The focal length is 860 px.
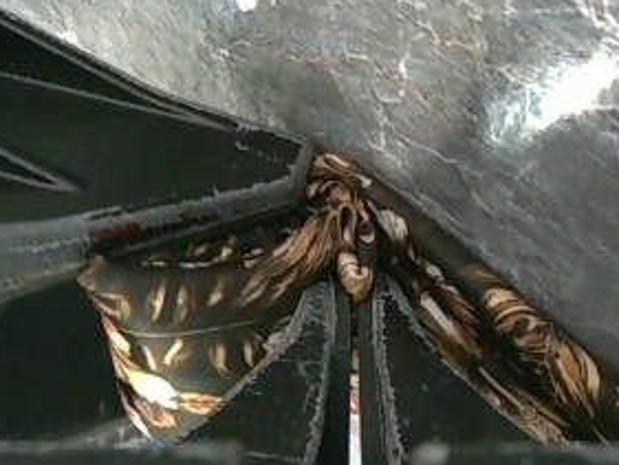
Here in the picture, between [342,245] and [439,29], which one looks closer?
[439,29]

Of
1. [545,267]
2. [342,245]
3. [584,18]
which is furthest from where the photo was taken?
[342,245]

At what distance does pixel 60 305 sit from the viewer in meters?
0.171

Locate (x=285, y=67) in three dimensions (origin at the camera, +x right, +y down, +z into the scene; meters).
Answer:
(-0.004, -0.027, 0.140)

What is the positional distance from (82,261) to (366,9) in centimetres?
5.4

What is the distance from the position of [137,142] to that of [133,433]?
0.176 ft

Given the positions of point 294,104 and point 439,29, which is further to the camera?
point 294,104

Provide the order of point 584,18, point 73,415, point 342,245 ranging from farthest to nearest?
point 73,415
point 342,245
point 584,18

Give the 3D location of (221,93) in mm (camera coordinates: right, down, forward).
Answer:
(-17, -27, 164)

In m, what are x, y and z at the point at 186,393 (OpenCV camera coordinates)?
(-0.019, 0.025, 0.138)

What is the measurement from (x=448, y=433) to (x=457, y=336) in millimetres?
48

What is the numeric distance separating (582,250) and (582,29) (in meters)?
0.031

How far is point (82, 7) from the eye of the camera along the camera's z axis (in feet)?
0.644

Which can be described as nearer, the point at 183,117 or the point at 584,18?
the point at 584,18

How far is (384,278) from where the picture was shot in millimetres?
136

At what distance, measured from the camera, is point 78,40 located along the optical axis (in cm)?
21.1

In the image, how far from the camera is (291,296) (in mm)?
135

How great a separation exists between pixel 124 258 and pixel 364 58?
46 millimetres

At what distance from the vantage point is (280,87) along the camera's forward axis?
14.5 centimetres

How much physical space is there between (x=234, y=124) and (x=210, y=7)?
0.023m

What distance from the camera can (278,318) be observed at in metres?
0.135

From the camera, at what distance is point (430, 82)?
4.43 inches

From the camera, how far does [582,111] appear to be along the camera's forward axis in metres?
0.094
